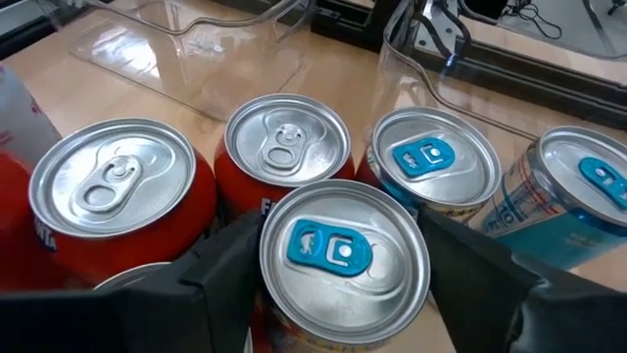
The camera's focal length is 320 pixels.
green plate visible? No.
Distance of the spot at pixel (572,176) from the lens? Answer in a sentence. That's 12.7 cm.
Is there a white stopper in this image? No.
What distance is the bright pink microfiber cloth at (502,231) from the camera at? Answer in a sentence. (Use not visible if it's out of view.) not visible
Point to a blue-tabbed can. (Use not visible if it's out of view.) (342,257)
